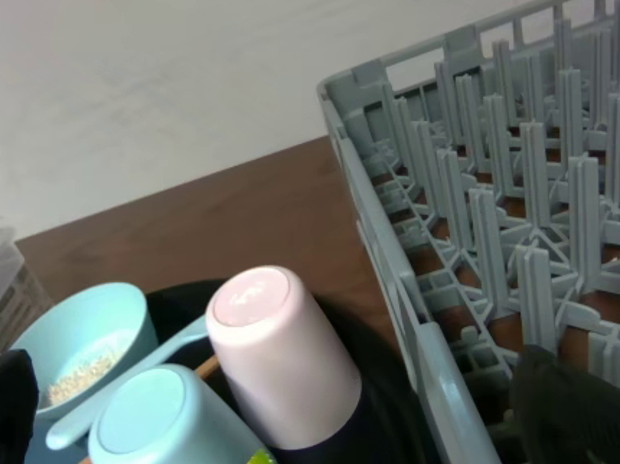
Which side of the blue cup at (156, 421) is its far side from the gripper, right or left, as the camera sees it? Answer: Left.
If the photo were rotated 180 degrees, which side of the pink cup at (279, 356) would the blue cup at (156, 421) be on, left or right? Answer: Right.
